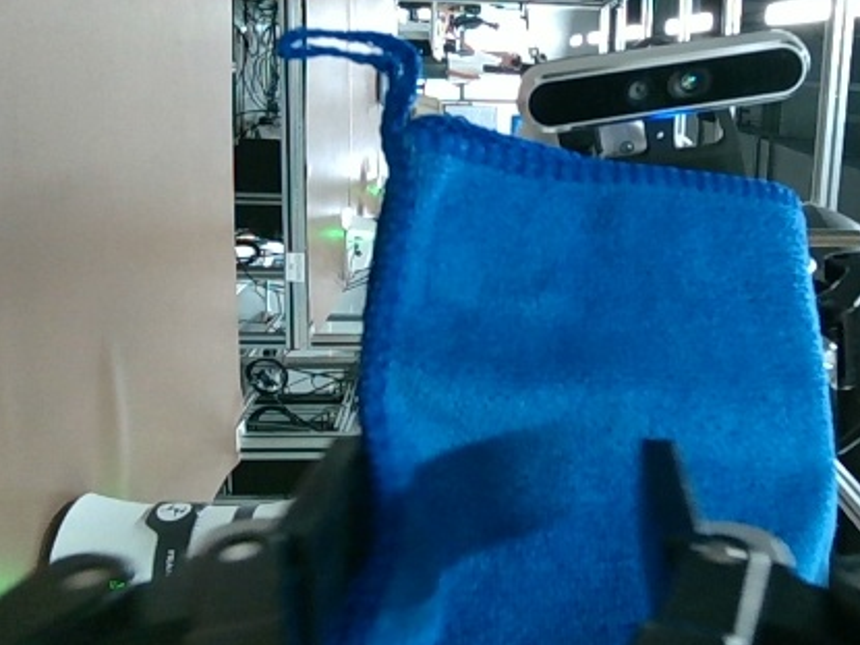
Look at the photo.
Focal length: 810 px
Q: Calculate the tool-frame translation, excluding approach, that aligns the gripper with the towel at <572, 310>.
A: Right 14 mm / up 40 mm.
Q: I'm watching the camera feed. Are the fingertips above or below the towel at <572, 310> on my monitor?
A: Below.
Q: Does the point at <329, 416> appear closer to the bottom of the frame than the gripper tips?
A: No.
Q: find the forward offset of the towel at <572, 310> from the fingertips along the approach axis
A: 7 mm.
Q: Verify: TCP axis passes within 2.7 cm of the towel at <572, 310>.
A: No.
